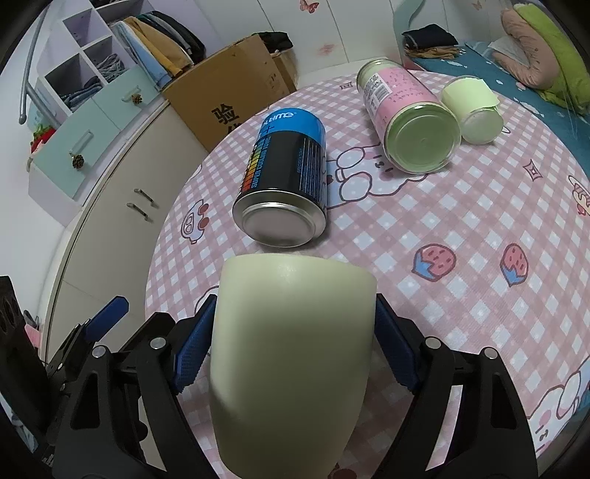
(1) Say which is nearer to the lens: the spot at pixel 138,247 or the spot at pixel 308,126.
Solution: spot at pixel 308,126
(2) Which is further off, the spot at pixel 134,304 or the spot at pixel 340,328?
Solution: spot at pixel 134,304
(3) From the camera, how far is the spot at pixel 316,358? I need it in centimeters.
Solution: 7
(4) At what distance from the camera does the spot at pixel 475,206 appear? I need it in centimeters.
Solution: 14
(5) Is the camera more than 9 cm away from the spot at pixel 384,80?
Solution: Yes
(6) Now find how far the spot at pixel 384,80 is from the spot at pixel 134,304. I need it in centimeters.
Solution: 87
